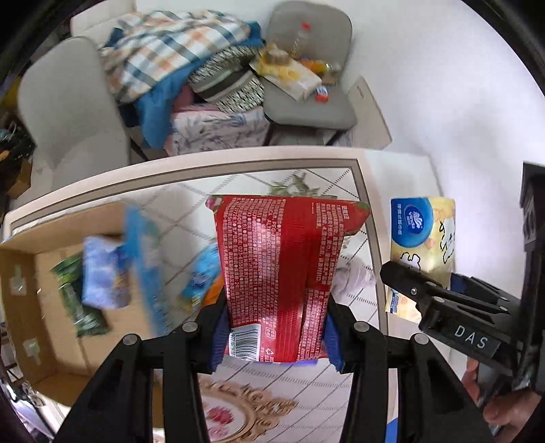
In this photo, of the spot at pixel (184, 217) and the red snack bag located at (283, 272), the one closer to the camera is the red snack bag located at (283, 272).
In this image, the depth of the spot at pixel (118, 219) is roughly 18 cm.
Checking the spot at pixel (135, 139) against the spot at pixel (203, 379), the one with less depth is the spot at pixel (203, 379).
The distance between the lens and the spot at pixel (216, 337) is 7 cm.
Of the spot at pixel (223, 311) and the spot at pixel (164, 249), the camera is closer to the spot at pixel (223, 311).
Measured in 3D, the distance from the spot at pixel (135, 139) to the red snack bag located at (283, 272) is 93 cm.
